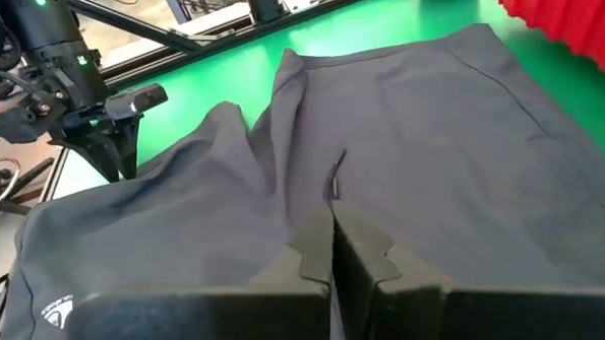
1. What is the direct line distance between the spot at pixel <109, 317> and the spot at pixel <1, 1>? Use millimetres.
376
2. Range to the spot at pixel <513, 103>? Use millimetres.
319
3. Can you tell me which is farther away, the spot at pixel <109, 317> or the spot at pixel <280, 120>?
spot at pixel <280, 120>
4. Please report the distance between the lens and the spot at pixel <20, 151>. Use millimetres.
1904
